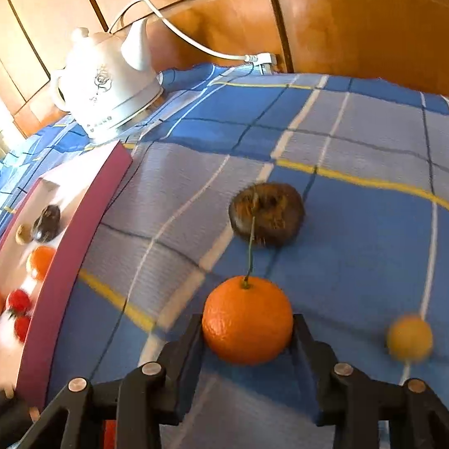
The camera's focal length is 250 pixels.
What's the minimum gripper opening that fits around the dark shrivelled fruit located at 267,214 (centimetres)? 4.7 centimetres
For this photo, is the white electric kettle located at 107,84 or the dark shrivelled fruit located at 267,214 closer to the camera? The dark shrivelled fruit
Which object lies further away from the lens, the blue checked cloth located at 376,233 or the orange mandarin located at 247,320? The blue checked cloth
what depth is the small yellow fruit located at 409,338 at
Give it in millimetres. 97 millimetres
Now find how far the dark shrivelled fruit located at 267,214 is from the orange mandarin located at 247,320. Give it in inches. 2.8 inches
